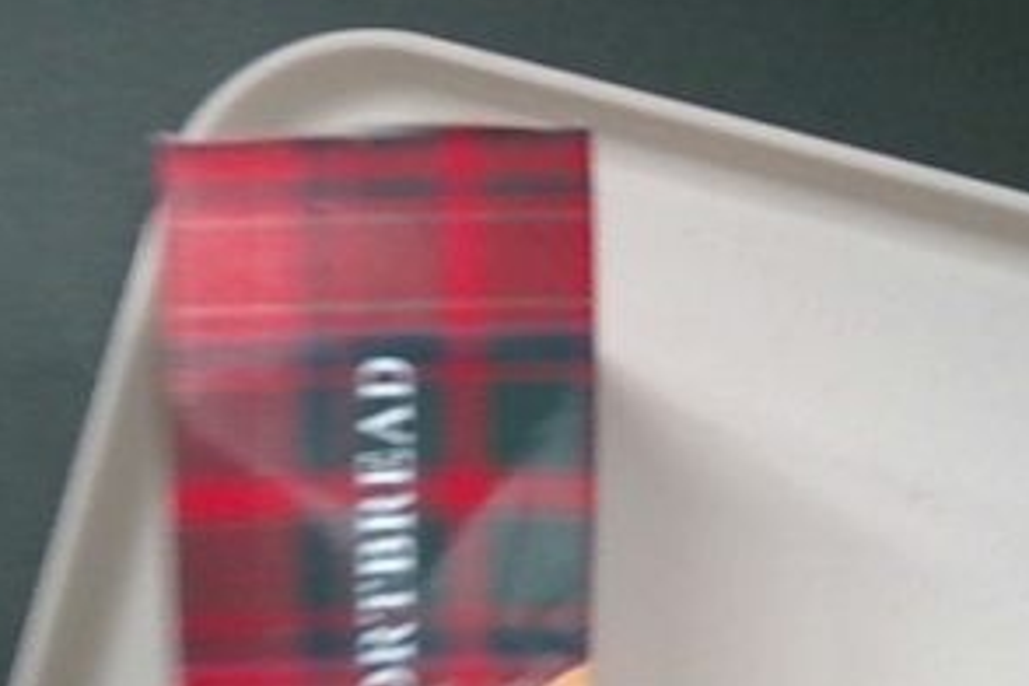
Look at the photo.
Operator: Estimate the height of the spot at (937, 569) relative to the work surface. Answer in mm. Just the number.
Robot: 0
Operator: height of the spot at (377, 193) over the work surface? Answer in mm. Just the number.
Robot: 89
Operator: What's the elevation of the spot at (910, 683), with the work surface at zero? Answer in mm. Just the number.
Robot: 0
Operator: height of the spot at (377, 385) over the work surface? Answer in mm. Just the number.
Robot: 86
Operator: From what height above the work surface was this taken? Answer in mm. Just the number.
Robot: 223
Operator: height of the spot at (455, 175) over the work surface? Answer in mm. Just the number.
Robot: 89
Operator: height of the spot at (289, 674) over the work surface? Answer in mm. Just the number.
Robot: 81
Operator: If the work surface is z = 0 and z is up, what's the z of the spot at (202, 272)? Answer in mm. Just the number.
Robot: 88
